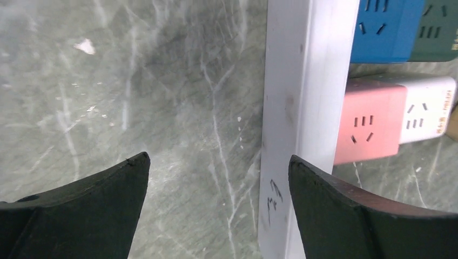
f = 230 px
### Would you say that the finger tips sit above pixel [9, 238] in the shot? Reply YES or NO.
YES

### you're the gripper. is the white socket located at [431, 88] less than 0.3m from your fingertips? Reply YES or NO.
YES

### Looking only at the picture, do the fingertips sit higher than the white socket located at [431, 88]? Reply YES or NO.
NO

